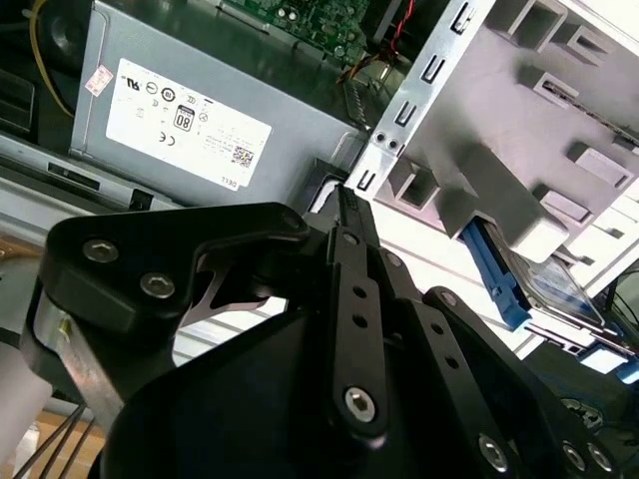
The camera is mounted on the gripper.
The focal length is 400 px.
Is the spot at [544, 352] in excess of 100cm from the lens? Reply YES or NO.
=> YES
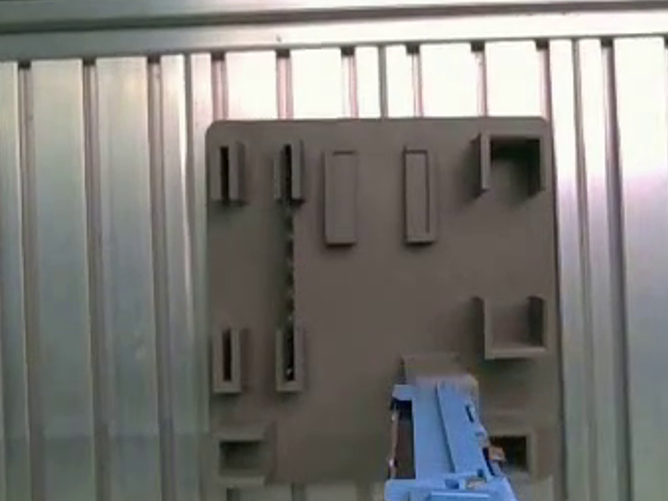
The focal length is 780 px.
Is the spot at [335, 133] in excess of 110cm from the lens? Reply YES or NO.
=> NO
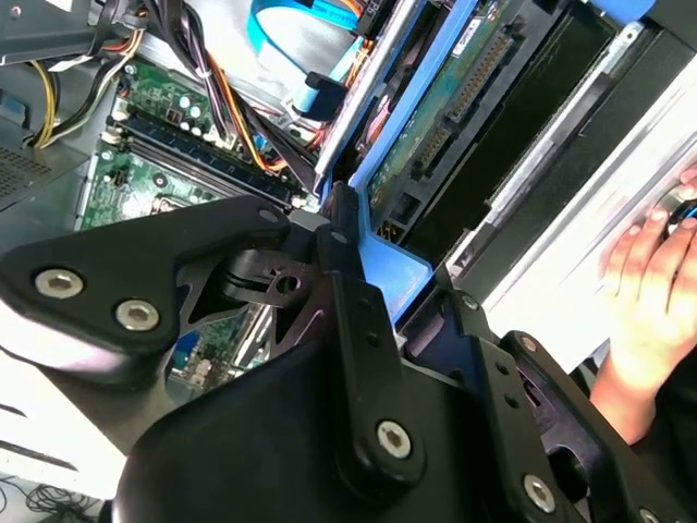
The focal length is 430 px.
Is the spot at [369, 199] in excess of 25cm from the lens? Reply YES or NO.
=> NO
